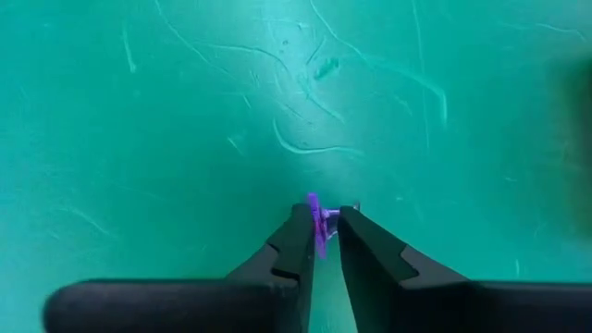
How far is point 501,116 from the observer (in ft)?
0.370

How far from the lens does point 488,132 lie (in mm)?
113

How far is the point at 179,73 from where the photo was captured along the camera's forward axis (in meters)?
0.096

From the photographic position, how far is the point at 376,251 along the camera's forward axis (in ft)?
0.232

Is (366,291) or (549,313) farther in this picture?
(366,291)

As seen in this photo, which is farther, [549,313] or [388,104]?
[388,104]

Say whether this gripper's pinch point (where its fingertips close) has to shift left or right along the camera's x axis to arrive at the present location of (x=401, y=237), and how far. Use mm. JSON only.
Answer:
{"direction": "right", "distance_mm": 28}

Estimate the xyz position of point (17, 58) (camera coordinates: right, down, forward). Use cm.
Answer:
(-8.4, -3.3, 8.9)

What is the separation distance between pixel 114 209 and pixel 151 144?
24 mm

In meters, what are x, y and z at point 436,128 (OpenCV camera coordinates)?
(0.051, -0.014, 0.109)

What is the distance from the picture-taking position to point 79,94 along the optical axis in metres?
0.091

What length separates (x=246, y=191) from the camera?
0.100 m

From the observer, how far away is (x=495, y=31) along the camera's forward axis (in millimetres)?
111

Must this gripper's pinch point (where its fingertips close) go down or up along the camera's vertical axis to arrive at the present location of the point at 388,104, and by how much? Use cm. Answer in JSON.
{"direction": "up", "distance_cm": 4.1}

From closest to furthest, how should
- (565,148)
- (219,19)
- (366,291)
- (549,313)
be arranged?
(549,313) < (366,291) < (219,19) < (565,148)

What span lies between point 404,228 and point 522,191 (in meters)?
0.051

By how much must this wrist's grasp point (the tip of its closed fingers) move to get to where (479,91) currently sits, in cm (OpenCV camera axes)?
(5.8, -4.7, 0.2)

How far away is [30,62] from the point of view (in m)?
0.089

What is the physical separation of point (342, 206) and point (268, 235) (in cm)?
2.8

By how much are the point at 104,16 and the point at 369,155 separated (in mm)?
96

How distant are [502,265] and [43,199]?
16.3cm

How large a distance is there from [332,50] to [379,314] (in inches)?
3.18

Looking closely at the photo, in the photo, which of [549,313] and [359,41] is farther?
[359,41]

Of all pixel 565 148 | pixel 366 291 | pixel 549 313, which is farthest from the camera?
pixel 565 148

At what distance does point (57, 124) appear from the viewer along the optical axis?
91 millimetres

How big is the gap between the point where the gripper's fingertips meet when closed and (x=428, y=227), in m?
0.038

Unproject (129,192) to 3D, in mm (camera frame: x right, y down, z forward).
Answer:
(-53, 8, 94)
